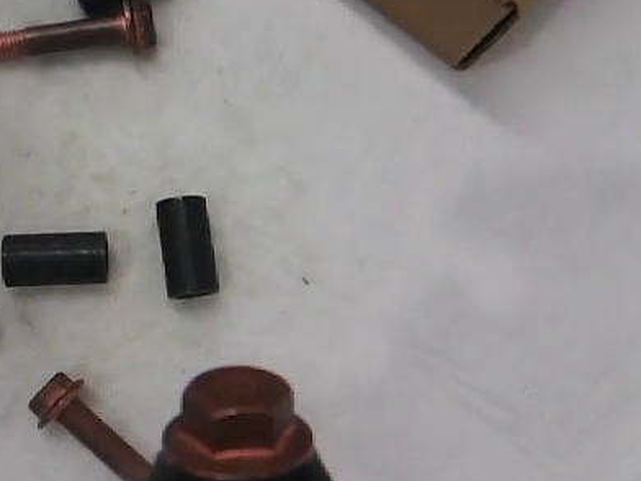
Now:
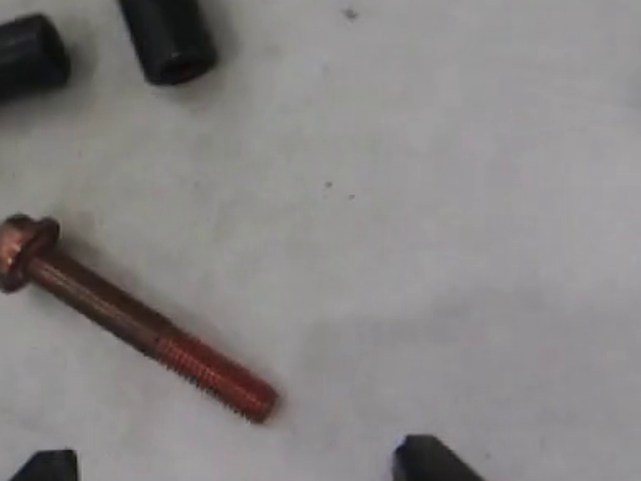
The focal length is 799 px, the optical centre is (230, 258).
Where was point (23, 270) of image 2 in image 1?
[56, 414]
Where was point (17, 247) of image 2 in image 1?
[60, 400]
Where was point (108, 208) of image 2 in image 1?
[119, 374]
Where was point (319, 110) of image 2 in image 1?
[276, 336]
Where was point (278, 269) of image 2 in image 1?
hidden
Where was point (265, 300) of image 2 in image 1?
hidden
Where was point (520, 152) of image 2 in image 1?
[393, 391]
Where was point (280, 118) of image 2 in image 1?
[249, 336]
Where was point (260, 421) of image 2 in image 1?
out of view
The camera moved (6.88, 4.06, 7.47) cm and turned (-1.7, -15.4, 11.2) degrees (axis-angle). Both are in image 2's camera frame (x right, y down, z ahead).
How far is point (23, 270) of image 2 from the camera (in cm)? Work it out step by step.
In image 1: (56, 414)
Lens distortion: small
Without the rotation = (56, 414) rotated by (1.7, 15.4, -11.2) degrees = (303, 397)
Shift in x = 303 - 23 = 280 px
Pixels from centre = 303 - 230 = 73 px
Depth = (focal length · move right - pixels from centre · move ahead) / shift = (799 · 6.88 - 73 · 7.47) / 280 = (5497.12 - 545.31) / 280 = 4951.81 / 280 = 17.7 cm
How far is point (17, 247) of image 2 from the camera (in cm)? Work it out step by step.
In image 1: (60, 400)
Lens distortion: small
Without the rotation = (60, 400) rotated by (1.7, 15.4, -11.2) degrees = (304, 383)
Shift in x = 304 - 17 = 287 px
Pixels from centre = 304 - 230 = 74 px
Depth = (focal length · move right - pixels from centre · move ahead) / shift = (799 · 6.88 - 74 · 7.47) / 287 = (5497.12 - 552.78) / 287 = 4944.34 / 287 = 17.2 cm
